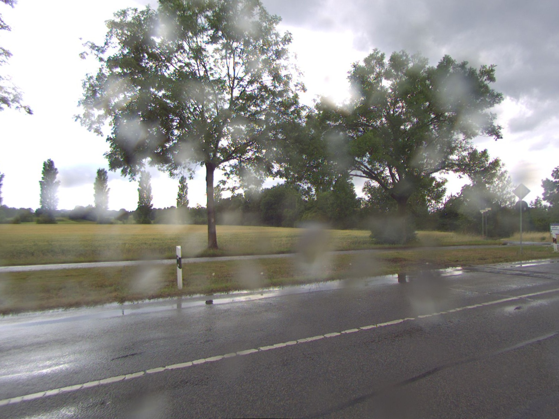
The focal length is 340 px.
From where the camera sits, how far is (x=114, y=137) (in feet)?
43.9

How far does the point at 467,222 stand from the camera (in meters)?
60.9

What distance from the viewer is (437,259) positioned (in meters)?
14.1

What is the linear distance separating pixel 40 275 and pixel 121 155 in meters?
6.03

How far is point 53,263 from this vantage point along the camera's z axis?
38.2ft

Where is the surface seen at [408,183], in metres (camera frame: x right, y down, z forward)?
(8.54, -1.69, 23.34)

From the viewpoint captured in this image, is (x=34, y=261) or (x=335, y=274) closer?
(x=335, y=274)

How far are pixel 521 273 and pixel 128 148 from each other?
13.4 meters

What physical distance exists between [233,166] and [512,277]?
1357 cm

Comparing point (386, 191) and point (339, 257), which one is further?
point (386, 191)

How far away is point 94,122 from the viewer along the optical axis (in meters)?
15.9

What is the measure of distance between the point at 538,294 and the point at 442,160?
1993 cm

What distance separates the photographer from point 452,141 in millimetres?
25124

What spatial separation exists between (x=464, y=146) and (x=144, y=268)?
897 inches

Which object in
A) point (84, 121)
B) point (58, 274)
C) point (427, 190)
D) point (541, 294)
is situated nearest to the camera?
point (541, 294)

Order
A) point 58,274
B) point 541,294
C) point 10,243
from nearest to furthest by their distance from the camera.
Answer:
point 541,294 → point 58,274 → point 10,243

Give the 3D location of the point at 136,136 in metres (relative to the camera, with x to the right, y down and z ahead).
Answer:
(-5.59, -2.72, 13.17)

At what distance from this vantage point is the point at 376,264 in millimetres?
11782

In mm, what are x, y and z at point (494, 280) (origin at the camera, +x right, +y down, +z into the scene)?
(5192, 1646, 8586)

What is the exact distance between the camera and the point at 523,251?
1734 centimetres

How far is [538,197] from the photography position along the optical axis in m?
63.5

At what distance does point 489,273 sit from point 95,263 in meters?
12.5
